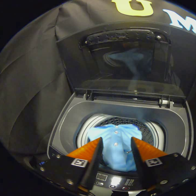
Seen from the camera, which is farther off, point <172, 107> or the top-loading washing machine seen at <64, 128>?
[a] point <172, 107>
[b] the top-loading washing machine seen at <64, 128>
[b]

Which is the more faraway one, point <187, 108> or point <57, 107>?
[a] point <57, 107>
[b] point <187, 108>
[a]

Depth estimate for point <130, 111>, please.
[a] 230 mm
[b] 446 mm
[a]

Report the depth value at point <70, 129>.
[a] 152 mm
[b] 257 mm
[b]

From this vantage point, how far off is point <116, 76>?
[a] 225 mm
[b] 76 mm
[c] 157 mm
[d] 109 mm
[a]

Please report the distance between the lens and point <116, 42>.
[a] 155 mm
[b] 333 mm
[a]

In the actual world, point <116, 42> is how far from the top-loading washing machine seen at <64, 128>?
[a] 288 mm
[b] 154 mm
[a]

